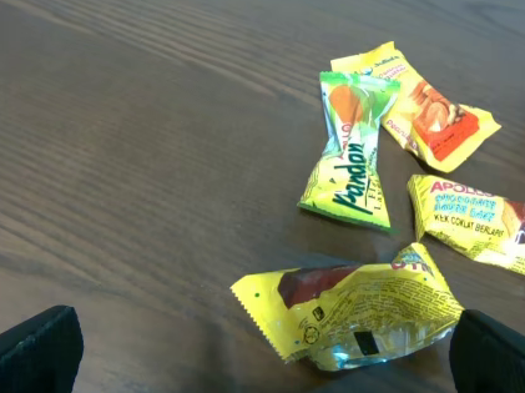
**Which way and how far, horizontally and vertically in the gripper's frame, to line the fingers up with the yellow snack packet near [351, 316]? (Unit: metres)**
0.04 right / 0.06 down

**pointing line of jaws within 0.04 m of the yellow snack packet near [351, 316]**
no

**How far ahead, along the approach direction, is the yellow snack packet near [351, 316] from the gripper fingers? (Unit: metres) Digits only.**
0.07

